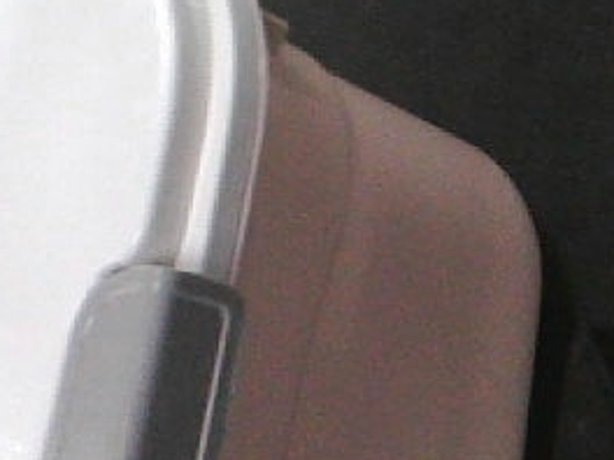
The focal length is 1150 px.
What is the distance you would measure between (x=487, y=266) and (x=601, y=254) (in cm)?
4.4

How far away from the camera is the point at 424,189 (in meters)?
0.285

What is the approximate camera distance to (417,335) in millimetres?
277

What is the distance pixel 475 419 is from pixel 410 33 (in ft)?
0.513

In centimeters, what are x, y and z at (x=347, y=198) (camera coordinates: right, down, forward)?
(0.9, -0.7, 25.8)

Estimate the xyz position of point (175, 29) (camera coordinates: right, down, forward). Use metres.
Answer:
(-0.027, -0.041, 0.231)

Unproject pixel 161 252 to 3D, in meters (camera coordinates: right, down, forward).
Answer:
(-0.027, 0.004, 0.219)

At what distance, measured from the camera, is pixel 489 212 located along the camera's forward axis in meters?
0.307

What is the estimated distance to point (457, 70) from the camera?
1.240 feet

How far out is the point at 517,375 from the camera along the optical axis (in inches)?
12.10

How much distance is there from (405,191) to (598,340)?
0.170 metres

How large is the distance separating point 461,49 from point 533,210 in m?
0.064

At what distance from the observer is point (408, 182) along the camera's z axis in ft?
0.919

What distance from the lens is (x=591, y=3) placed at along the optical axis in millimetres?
342

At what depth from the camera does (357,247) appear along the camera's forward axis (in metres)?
0.263

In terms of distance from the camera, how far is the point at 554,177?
340mm

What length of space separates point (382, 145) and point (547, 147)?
0.082 m
